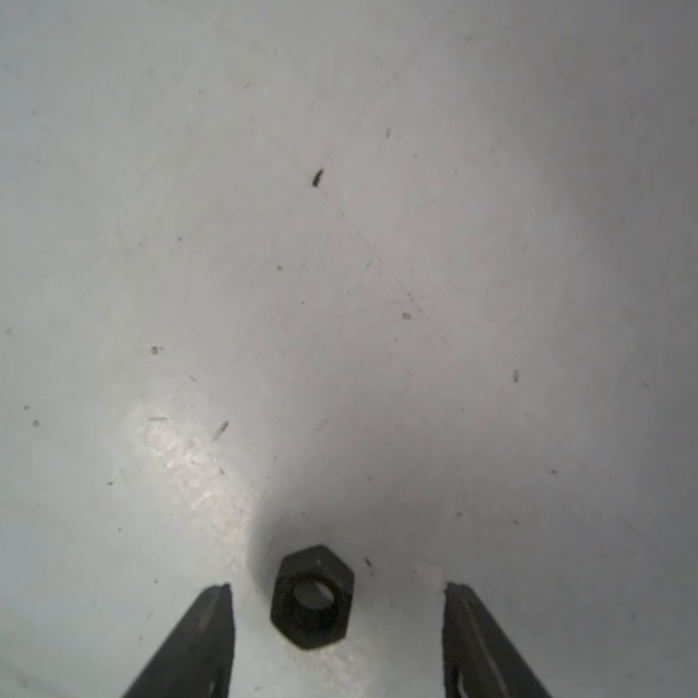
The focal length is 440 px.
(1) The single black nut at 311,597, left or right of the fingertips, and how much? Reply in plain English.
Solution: 0.008 meters left, more or less.
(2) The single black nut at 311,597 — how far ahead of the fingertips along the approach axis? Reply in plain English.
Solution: About 0.007 meters, forward only.
